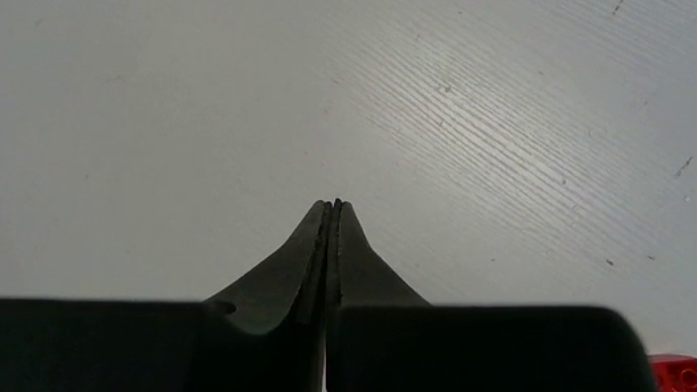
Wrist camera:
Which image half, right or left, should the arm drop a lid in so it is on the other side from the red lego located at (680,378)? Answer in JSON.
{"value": "left"}
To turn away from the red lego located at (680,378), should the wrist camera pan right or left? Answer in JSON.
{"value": "left"}
